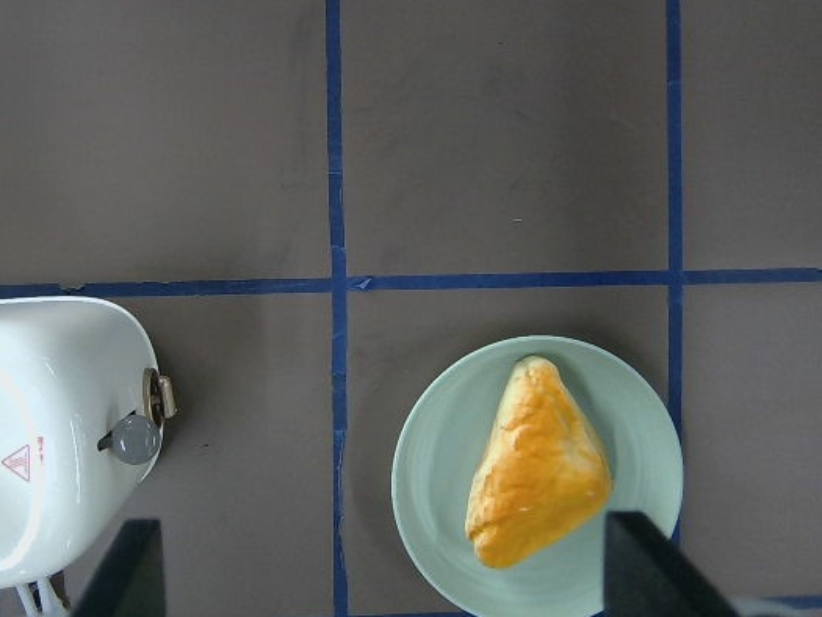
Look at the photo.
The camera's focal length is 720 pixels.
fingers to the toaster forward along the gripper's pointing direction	0.18m
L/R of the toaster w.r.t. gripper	Left
